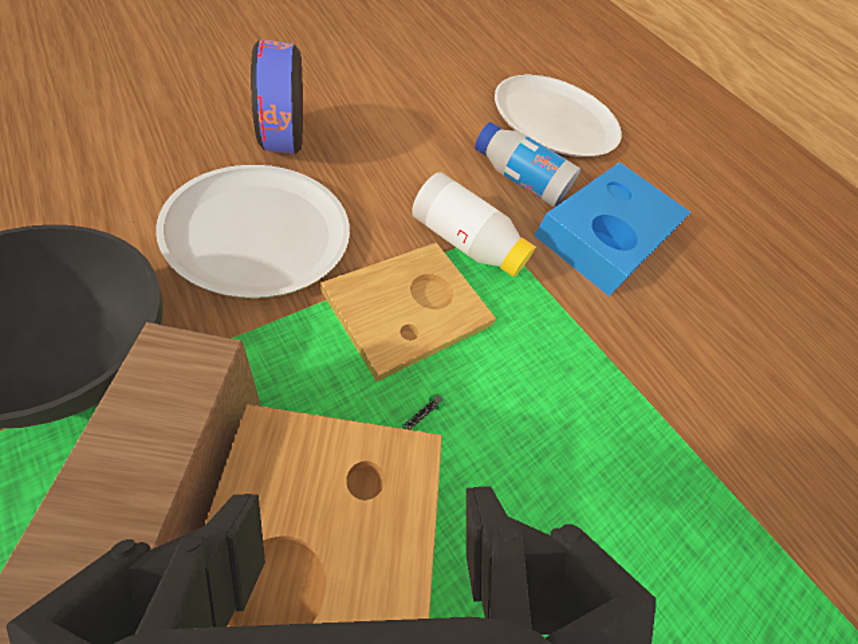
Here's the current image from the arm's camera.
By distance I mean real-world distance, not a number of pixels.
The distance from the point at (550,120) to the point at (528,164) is 6.1 inches.
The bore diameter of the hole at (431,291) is 1.3 inches.
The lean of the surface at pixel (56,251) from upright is 18°.
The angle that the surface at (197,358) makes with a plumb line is 90°.
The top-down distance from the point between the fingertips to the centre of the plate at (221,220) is 9.6 inches.
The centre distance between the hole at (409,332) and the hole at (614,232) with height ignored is 8.6 inches.
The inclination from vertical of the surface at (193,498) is 0°.
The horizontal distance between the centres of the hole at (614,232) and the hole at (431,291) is 7.2 inches.
